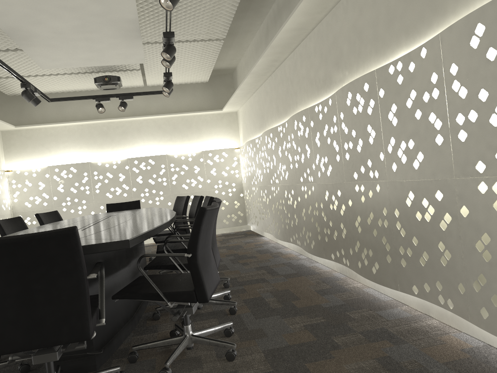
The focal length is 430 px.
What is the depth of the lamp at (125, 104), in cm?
539.4
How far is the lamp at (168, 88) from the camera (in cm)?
480.7
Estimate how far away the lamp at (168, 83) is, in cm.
458.8
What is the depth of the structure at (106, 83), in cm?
566.0
